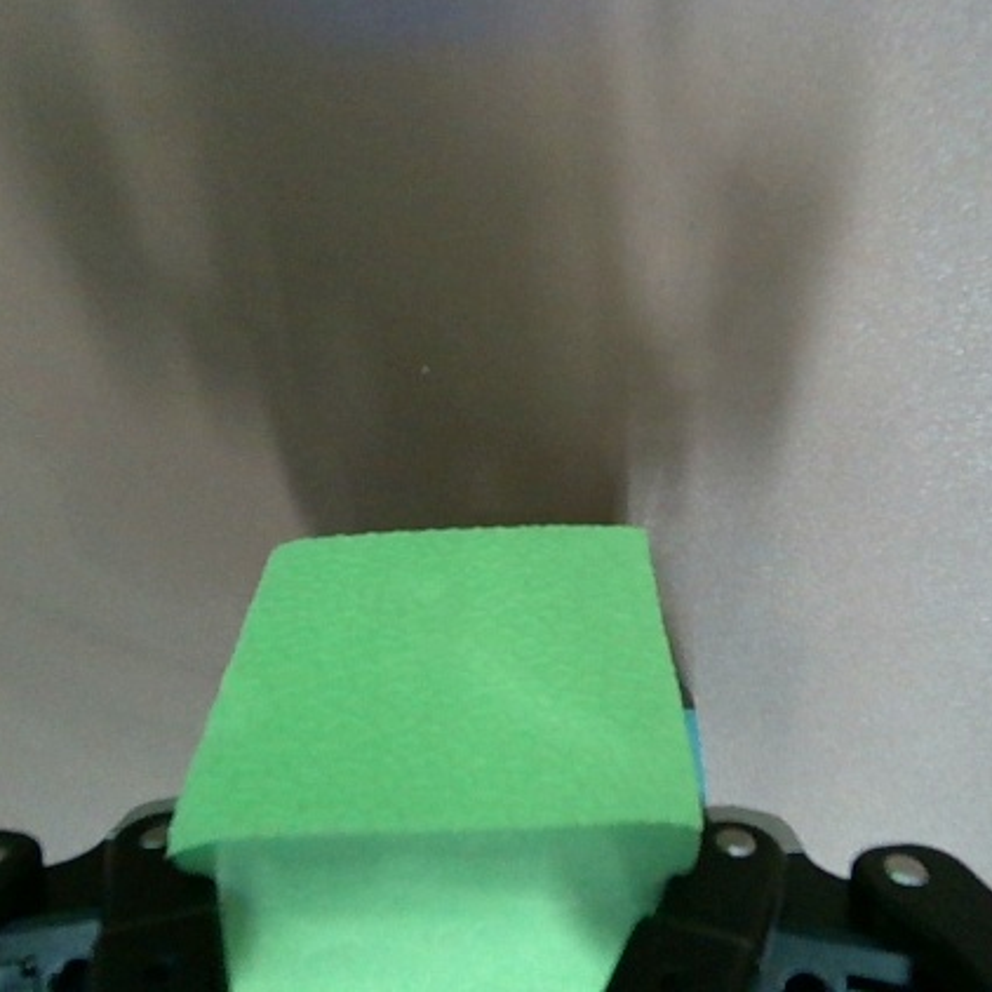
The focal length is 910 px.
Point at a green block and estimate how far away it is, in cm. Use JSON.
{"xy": [443, 781], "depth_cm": 10.4}
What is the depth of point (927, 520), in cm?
16.1
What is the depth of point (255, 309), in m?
0.171
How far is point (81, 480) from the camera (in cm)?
20.5
